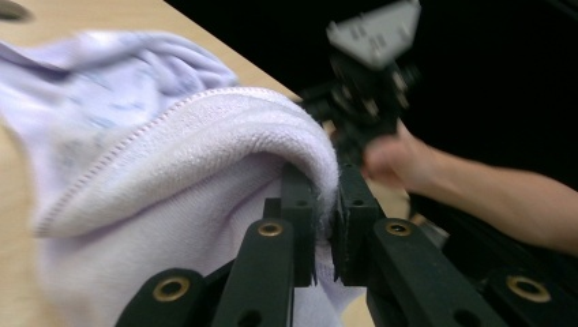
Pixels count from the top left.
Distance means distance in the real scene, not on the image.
point (120,160) / point (102,195) distance - 0.5in
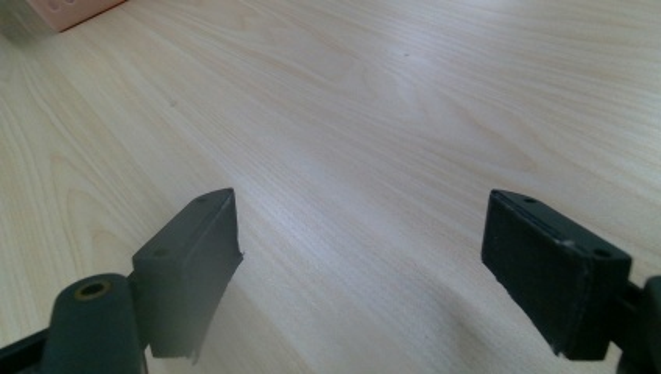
point (289,278) / point (498,67) distance - 6.8in
